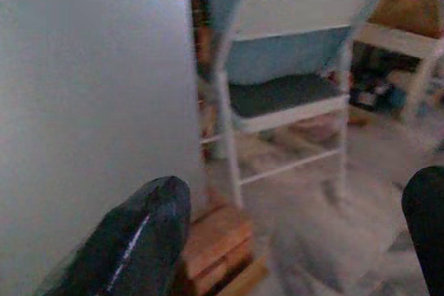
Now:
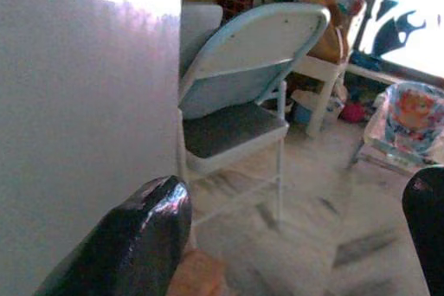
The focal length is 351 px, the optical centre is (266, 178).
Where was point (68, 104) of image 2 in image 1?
[55, 33]
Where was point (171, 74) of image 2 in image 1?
[181, 25]
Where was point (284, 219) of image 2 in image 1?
[346, 196]
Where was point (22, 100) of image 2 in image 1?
[7, 22]
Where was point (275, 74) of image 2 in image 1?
[336, 42]
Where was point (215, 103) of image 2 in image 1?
[270, 70]
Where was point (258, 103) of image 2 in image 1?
[321, 74]
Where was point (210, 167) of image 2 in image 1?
[253, 127]
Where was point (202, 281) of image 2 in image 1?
[229, 230]
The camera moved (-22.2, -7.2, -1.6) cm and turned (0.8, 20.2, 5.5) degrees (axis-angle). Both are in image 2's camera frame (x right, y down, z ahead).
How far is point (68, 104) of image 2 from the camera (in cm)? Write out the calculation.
Same point in image 1: (55, 33)
Lens distortion: small
With the camera's turn undone = (55, 33) rotated by (-0.8, -20.2, -5.5) degrees = (-189, 21)
Disparity in x = -189 - 68 = -257 px
Pixels from centre = -189 - 266 = -455 px
Depth = (focal length * move right - pixels from centre * move ahead) / disparity = (351 * (-22.2) - (-455) * (-1.6)) / (-257) = (-7792.2 - 728) / (-257) = -8520.2 / (-257) = 33.2 cm
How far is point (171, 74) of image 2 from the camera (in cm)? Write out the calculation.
Same point in image 1: (181, 25)
Lens distortion: small
With the camera's turn undone = (181, 25) rotated by (-0.8, -20.2, -5.5) degrees = (14, 21)
Disparity in x = 14 - 171 = -157 px
Pixels from centre = 14 - 266 = -252 px
Depth = (focal length * move right - pixels from centre * move ahead) / disparity = (351 * (-22.2) - (-252) * (-1.6)) / (-157) = (-7792.2 - 403.2) / (-157) = -8195.4 / (-157) = 52.2 cm
